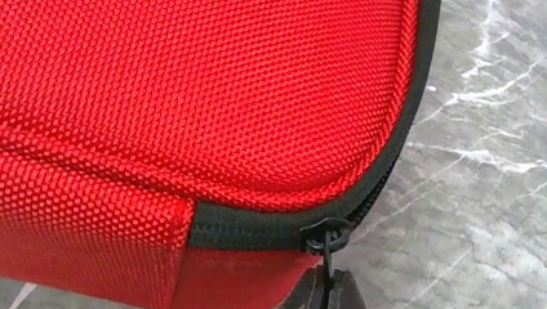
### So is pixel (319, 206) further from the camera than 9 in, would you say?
no

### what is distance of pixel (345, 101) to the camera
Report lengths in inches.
5.6

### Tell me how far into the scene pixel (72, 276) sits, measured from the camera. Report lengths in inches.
6.2

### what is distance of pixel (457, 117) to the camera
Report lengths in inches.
10.8

